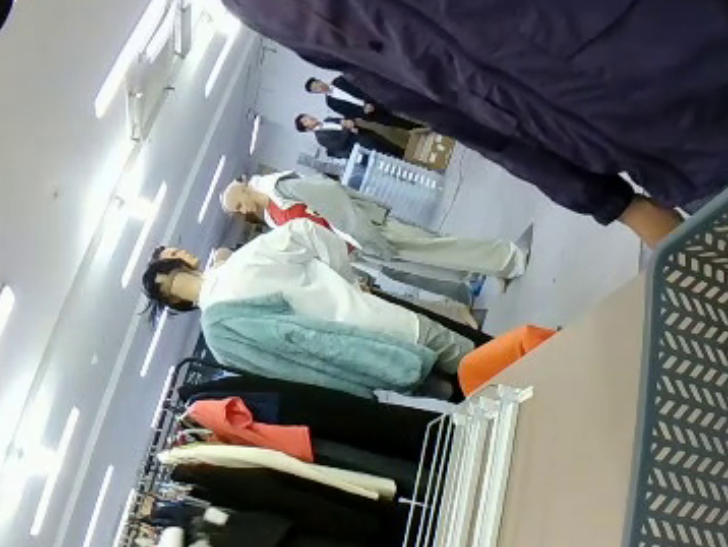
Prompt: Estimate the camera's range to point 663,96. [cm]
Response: roughly 64.5 cm

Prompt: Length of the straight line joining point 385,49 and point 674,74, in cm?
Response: roughly 27.1 cm

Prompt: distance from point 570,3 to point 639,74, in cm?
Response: roughly 9.3 cm

